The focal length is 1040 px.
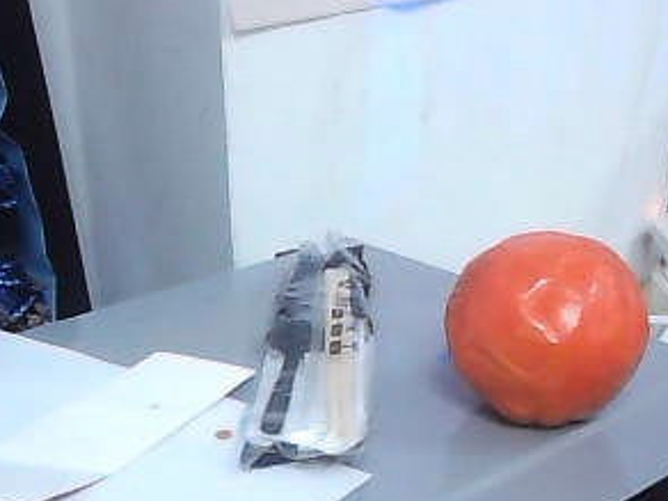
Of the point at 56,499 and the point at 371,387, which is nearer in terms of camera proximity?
the point at 56,499

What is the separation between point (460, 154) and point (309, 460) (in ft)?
1.76

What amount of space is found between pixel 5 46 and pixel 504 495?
44.8cm

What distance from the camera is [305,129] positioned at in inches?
29.39

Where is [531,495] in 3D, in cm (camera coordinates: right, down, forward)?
(7.0, 8.6, 36.4)

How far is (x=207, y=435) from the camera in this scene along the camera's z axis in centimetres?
39.7

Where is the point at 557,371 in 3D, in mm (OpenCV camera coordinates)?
(81, 44, 381)

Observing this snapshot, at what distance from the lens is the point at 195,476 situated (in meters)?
0.37

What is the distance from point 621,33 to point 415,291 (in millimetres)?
543

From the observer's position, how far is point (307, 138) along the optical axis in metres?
0.75

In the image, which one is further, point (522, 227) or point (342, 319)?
point (522, 227)

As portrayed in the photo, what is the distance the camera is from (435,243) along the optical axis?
881mm

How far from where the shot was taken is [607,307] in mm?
383

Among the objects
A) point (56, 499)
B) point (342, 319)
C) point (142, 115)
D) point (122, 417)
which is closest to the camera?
point (56, 499)

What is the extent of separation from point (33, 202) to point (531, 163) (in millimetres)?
475

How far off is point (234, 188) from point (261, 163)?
0.092 feet

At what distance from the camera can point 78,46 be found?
2.658ft

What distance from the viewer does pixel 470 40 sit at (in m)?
0.85

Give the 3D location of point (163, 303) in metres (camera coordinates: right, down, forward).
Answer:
(-0.088, 0.027, 0.529)

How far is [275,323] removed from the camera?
0.49 meters

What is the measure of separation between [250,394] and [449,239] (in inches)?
19.37

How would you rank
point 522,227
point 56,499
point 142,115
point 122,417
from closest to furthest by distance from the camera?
point 56,499
point 122,417
point 142,115
point 522,227

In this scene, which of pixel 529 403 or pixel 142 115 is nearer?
pixel 529 403
